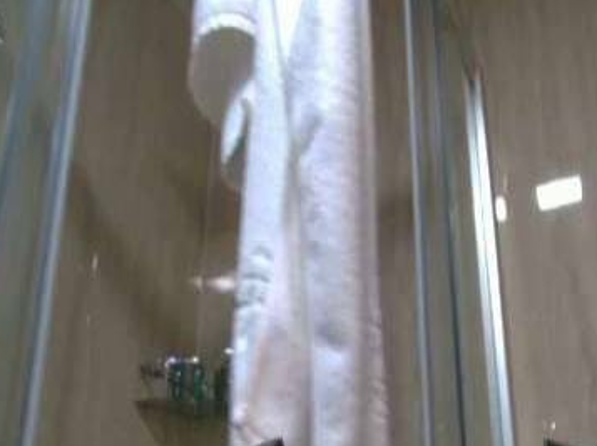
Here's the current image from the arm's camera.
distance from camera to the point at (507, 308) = 3.8 feet
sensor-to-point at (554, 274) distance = 3.7 feet
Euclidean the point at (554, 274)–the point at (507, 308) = 0.4 feet
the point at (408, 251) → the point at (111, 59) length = 2.7 feet
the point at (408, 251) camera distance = 4.4 feet
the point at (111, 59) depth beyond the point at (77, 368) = 0.8 feet
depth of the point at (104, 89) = 4.7 feet
